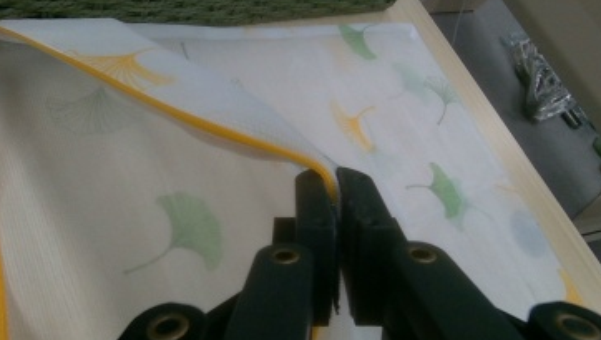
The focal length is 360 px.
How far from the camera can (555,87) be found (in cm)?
178.4

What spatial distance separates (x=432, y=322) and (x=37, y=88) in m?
0.26

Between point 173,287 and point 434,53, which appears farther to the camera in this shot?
point 434,53

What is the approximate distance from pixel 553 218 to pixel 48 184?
46.2cm

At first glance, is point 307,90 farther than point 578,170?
No

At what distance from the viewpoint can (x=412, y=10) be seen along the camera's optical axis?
44.6 centimetres

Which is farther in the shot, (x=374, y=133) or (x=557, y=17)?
(x=557, y=17)

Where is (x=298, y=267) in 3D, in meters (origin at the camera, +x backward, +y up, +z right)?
(-0.066, -0.018, 0.000)

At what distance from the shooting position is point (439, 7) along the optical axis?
180.1 cm

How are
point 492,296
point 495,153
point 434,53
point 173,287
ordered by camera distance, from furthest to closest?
1. point 434,53
2. point 495,153
3. point 492,296
4. point 173,287

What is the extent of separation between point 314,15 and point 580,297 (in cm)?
38.3

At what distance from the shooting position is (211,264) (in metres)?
0.22

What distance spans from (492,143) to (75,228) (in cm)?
39.9

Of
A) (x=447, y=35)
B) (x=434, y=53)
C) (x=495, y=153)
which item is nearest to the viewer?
(x=495, y=153)

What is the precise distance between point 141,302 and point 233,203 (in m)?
0.08

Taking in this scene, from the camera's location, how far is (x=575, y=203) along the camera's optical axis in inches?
67.24

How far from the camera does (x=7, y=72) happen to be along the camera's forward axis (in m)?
0.22

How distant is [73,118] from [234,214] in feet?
0.38

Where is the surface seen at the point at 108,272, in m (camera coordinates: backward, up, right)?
(-0.195, -0.056, -0.105)

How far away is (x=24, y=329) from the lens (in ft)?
0.56

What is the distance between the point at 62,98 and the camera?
22.3cm

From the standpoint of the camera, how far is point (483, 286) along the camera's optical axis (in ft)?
1.01

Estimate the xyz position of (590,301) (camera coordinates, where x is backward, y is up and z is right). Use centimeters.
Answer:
(-36.2, -13.2, 29.0)
